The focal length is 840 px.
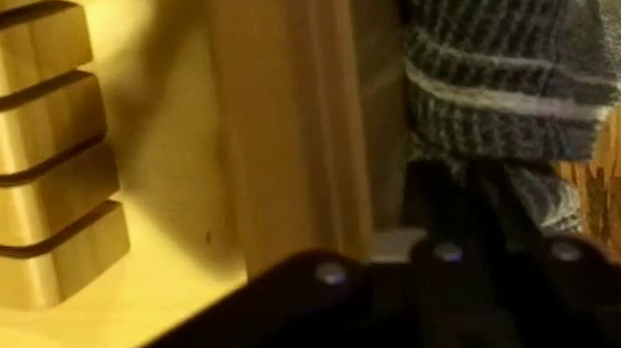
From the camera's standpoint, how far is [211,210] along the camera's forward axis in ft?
0.95

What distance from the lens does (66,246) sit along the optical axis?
0.27 m

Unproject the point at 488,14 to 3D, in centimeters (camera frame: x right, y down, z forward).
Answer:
(4.1, -3.7, 19.1)

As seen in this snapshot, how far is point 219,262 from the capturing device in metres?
0.30

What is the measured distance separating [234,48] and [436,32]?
6.0cm

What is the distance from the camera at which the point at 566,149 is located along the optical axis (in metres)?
0.20

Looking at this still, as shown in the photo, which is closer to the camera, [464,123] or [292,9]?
[292,9]

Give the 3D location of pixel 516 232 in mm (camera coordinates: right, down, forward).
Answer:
(35, 10, 140)

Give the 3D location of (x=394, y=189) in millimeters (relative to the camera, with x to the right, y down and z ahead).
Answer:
(19, 3, 186)

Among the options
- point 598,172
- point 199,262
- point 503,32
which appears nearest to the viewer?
point 503,32

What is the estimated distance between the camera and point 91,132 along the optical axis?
0.28m

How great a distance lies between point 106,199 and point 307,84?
0.16m

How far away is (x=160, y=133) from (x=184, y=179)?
0.058 feet

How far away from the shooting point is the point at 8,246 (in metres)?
0.27

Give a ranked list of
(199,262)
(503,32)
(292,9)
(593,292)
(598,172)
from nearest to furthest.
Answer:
1. (593,292)
2. (292,9)
3. (503,32)
4. (199,262)
5. (598,172)

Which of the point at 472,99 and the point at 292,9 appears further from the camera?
the point at 472,99

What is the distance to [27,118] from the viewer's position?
253mm

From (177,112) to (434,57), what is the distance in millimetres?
112

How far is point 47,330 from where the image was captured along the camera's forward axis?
0.32 m

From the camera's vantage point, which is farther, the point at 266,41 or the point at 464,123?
the point at 464,123

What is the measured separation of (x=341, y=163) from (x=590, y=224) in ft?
3.16

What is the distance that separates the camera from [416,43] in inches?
7.72
